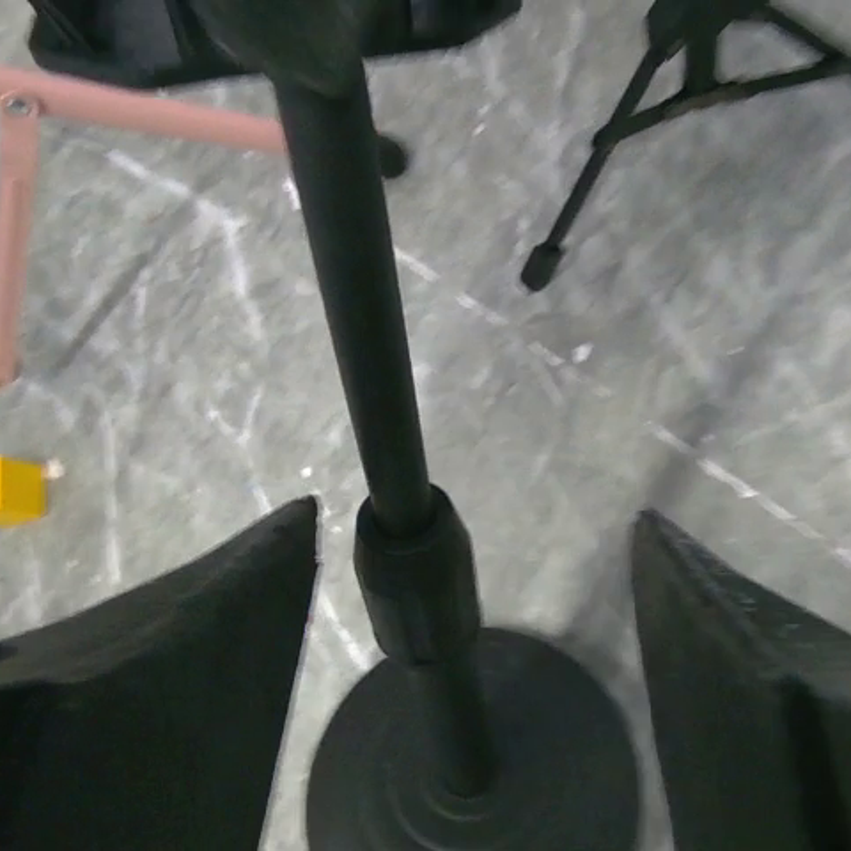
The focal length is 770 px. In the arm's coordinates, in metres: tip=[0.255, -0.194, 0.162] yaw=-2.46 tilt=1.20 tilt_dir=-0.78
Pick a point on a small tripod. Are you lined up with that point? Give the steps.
Small tripod: pixel (683, 39)
Spot straight below the gripper: (475, 520)
Error right in the image ≈ 0.047 m
Error up in the image ≈ 0.173 m
Image right, in the arm's axes = (cos(yaw), sin(yaw)) = (cos(-2.46), sin(-2.46)) = (-0.777, -0.630)
Image up, in the arm's axes = (-sin(yaw), cos(yaw)) = (0.630, -0.777)
Move = error right * image right + error up * image up = 0.047 * (-0.777, -0.630) + 0.173 * (0.630, -0.777) = (0.072, -0.164) m
New position = tip + move = (0.255, -0.194) + (0.072, -0.164) = (0.327, -0.358) m
Length of the move = sqrt(0.072^2 + (-0.164)^2) = 0.179 m
Lined up (within 0.02 m)? 0.179 >= 0.02, so no
